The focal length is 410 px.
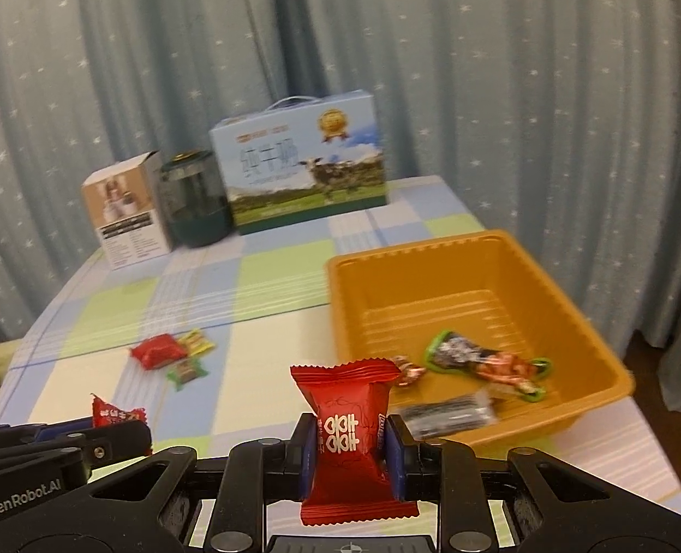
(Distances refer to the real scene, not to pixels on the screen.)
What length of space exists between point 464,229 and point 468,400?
355mm

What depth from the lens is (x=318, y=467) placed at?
4.76 inches

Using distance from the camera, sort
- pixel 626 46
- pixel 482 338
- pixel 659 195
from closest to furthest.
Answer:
1. pixel 482 338
2. pixel 626 46
3. pixel 659 195

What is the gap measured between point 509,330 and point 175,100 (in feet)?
2.81

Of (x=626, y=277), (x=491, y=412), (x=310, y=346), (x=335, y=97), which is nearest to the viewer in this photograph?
(x=491, y=412)

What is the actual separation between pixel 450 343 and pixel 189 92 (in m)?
0.82

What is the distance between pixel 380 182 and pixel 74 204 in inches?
30.34

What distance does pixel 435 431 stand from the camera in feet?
0.95

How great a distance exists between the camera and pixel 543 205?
104.5 centimetres

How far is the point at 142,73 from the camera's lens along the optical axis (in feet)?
2.46

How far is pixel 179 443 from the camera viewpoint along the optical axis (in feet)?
1.14

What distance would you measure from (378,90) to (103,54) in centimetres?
62.9

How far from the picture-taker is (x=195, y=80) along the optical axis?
2.717 ft

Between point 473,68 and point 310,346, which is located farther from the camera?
point 473,68

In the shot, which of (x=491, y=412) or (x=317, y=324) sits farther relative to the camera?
(x=317, y=324)

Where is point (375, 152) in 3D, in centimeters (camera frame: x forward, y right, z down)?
(68.3, 5.9, -21.5)

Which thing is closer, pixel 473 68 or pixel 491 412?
pixel 491 412

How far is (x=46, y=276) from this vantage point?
0.95 metres

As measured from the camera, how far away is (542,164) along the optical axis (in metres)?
0.97

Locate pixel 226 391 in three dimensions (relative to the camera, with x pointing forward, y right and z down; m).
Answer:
(0.401, -0.119, 0.117)

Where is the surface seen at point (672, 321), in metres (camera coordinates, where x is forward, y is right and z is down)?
(1.123, 1.212, 0.121)

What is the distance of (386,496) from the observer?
0.12 meters

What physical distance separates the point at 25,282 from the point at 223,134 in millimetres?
882
